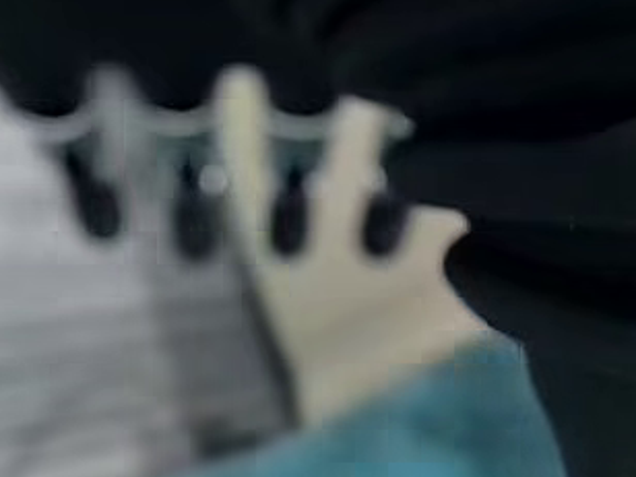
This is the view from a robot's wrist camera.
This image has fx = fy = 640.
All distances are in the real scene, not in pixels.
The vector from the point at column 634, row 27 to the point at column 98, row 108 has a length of 8.5 centimetres.
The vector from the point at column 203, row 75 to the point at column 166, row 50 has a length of 0.7 centimetres.
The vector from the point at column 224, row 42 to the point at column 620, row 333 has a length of 8.3 centimetres.
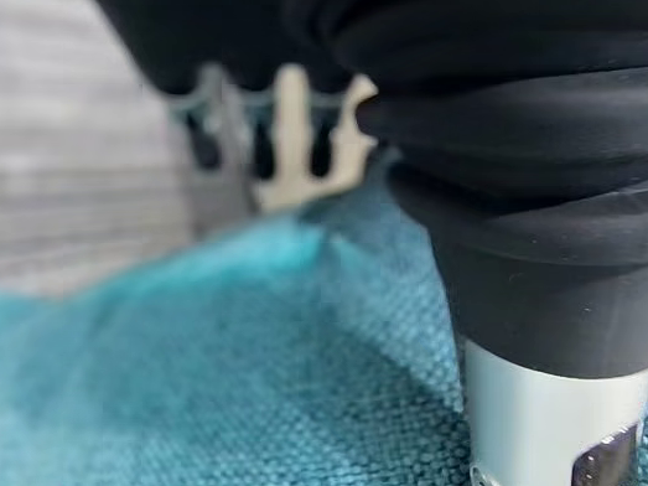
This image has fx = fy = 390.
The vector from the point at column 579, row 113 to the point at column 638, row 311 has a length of 3.1 centimetres.
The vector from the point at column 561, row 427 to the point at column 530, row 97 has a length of 5.3 centimetres.
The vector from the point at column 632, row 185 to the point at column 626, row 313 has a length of 1.9 centimetres.
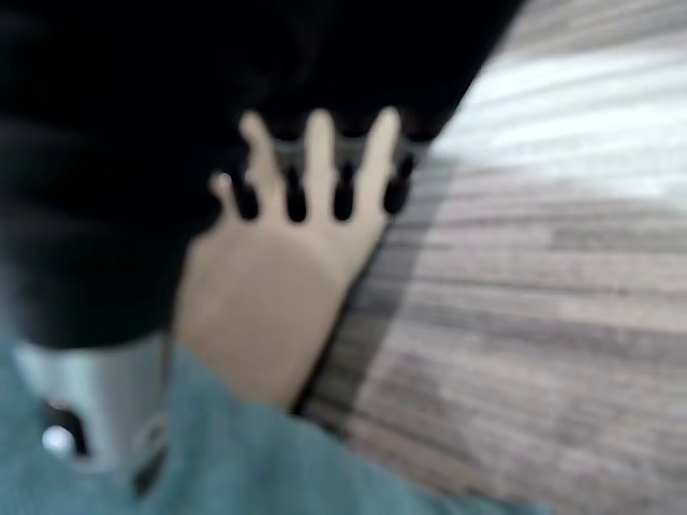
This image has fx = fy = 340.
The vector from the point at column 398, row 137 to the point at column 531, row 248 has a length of 44.1 centimetres.
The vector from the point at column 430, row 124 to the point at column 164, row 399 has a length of 10.6 centimetres.
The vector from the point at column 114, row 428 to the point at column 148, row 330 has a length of 3.4 centimetres.
